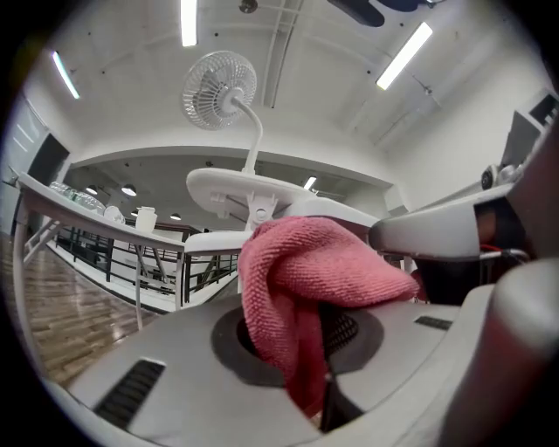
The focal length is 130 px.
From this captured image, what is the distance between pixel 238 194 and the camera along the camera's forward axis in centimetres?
9.7

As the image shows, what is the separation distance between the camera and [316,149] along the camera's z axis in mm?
1948

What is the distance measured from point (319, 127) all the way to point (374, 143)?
4.795 feet

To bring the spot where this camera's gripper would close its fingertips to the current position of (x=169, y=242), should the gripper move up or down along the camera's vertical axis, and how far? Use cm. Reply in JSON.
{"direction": "down", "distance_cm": 3.7}

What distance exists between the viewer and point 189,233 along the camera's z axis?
1243mm

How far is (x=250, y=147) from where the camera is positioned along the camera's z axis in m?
1.65

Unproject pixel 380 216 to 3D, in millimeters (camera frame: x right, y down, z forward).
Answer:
(2217, -45, 2890)

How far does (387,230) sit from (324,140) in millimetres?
2469

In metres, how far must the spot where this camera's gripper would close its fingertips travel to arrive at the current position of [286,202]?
0.07

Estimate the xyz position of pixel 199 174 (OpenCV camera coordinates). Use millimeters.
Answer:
(-67, -32, 83)

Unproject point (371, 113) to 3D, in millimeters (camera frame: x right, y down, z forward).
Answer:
(1581, -2061, 1908)

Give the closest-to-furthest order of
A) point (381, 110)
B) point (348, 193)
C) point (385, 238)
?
point (385, 238), point (381, 110), point (348, 193)

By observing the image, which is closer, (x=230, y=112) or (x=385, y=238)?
(x=385, y=238)

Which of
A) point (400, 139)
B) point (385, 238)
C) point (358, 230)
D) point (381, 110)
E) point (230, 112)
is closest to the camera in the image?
point (385, 238)

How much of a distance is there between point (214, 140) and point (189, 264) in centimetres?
168.5

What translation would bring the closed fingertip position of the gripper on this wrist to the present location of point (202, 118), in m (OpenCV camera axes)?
(-0.150, -0.214, 0.047)

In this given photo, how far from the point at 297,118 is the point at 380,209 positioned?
2.79 metres

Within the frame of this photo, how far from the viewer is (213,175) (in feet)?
0.28

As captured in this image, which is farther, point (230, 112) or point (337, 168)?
point (337, 168)

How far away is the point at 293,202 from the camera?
0.364 ft

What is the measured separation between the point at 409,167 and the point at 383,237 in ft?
10.42

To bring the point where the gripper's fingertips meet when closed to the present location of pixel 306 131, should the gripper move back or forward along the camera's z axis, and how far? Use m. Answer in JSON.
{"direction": "forward", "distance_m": 1.925}

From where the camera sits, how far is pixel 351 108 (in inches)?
78.33

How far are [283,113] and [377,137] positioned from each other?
84.83 inches

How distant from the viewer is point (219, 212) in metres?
0.12

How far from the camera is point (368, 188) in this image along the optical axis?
10.920ft

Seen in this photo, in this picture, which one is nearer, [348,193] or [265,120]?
[265,120]
